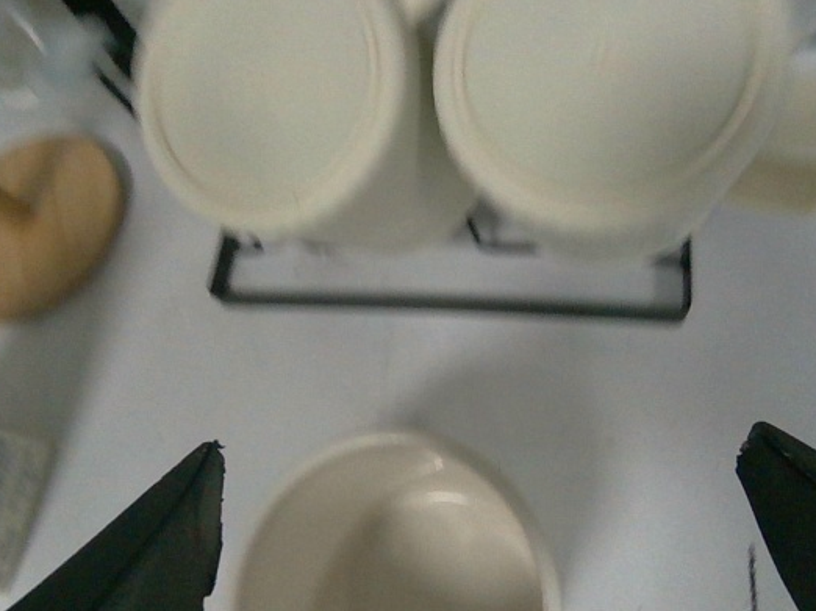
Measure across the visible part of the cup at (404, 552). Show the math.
Real size: about 8.5 cm
Opposite edges: (246, 552), (547, 552)
Apparent size = 547 - 246 = 301 px
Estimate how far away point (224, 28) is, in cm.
15.2
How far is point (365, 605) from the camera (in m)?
0.241
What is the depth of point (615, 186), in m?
0.131
